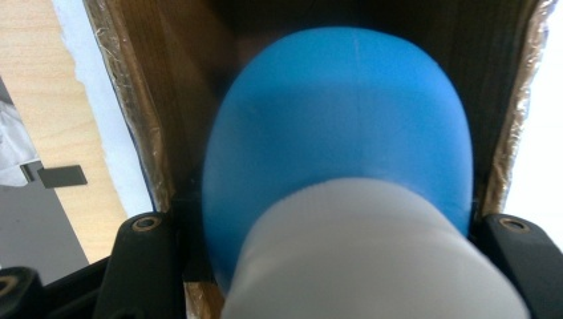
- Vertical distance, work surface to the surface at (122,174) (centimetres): 1.6
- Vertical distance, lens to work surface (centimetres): 23.7
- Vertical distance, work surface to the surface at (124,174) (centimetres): 1.6
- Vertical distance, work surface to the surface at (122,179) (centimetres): 1.5
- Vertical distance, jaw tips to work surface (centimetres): 13.6
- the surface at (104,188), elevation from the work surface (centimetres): 0.0
